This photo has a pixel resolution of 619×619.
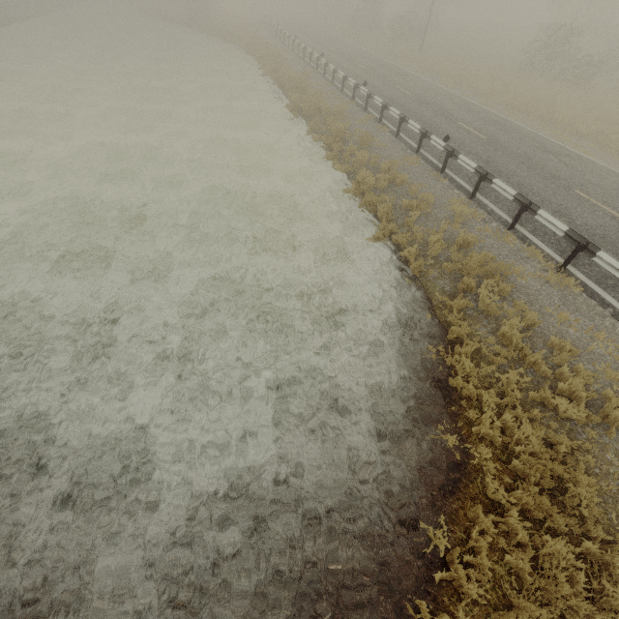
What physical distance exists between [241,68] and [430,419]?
101 feet

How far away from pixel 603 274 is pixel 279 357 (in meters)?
8.74

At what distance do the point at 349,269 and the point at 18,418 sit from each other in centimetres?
784

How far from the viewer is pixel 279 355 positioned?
679 centimetres

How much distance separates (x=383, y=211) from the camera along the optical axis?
9930 mm

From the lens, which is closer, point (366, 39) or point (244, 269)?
point (244, 269)

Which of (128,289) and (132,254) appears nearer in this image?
(128,289)

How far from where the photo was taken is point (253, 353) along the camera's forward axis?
22.3 ft

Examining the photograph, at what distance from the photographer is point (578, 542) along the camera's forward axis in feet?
14.9

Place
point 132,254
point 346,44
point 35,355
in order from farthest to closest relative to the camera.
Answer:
point 346,44 → point 132,254 → point 35,355

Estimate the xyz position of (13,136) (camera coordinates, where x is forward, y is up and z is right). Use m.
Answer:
(14.85, 8.28, -14.23)

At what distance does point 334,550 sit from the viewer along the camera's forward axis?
443cm

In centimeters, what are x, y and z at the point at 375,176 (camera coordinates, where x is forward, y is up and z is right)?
(1201, 516, 257)

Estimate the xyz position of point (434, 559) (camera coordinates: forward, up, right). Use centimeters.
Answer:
(436, -352, 176)

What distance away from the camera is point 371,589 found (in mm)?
4141

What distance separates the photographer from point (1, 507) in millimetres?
4664

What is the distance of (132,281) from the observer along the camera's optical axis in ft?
27.0

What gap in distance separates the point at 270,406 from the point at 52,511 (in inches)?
140

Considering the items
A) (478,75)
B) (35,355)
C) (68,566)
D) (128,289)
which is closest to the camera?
(68,566)

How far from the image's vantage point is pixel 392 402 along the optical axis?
6.02 m

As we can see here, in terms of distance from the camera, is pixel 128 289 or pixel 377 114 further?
pixel 377 114
